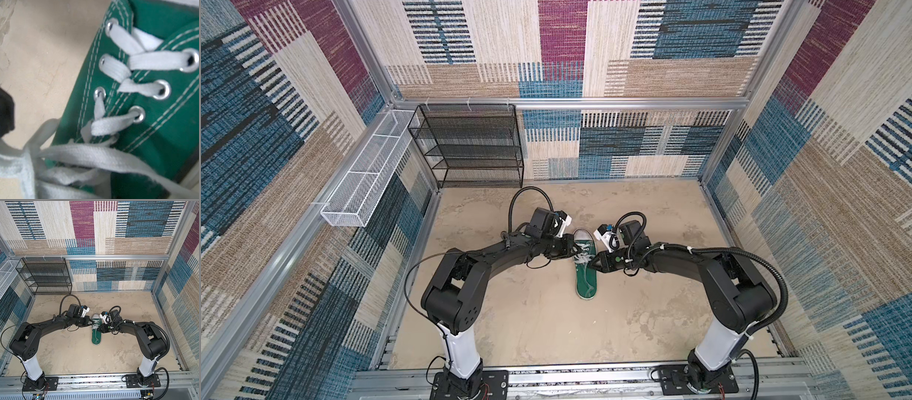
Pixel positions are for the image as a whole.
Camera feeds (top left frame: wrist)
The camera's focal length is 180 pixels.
So how far away from us is the surface at x=172, y=58 in this picture? [meters] Just the number.
0.081
How much is the distance from the loose knot at x=29, y=166 to the surface at x=25, y=65? [meters] Just the number.
0.171
Please report the distance between the lens and the loose knot at x=29, y=166. [meters] Just the number.
0.076
I need to know if the surface at x=56, y=81 is closer than 0.1 meters to the camera. Return a boolean.
False
What's the z-distance of the surface at x=93, y=155 from the camera? [meters] Just the number.
0.079
Let me know the depth of the surface at x=111, y=163. [meters] Just the number.
0.078
